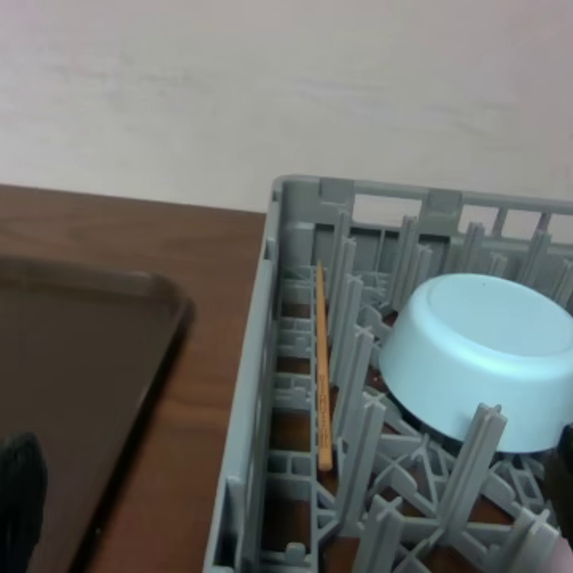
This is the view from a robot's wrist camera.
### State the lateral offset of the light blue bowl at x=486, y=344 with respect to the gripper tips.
Right by 10.0 cm

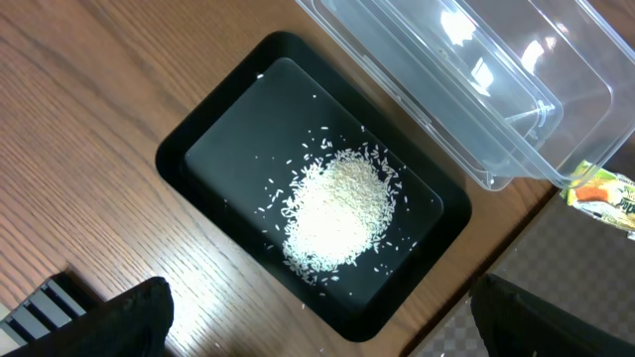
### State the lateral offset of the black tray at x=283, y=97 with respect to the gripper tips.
Left by 3.9 cm

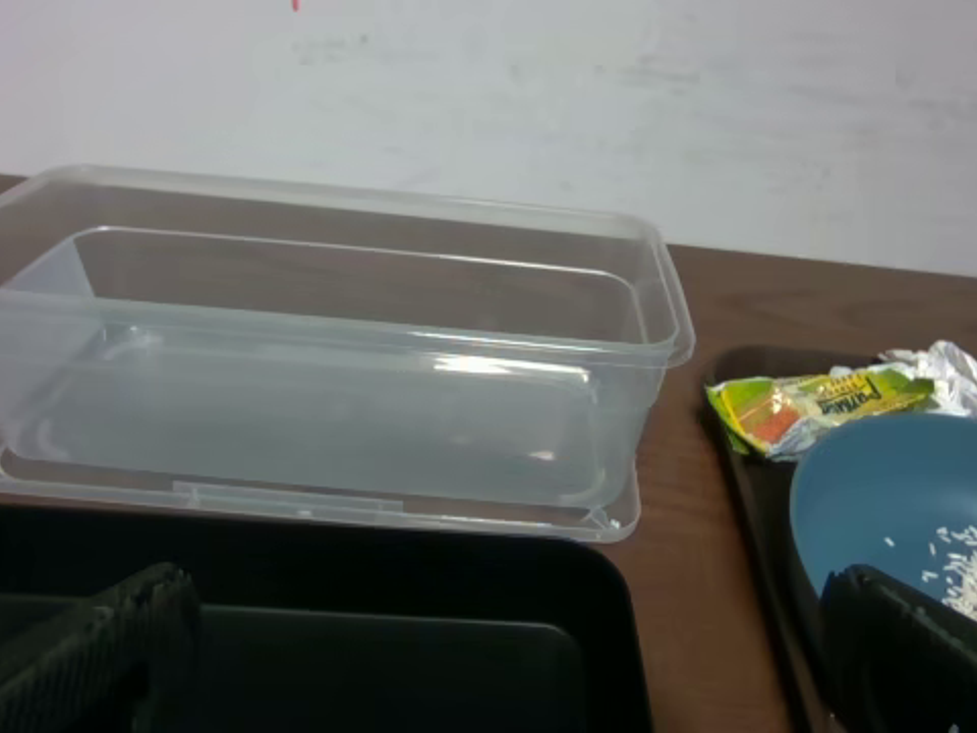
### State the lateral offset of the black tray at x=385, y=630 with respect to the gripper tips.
Left by 4.8 cm

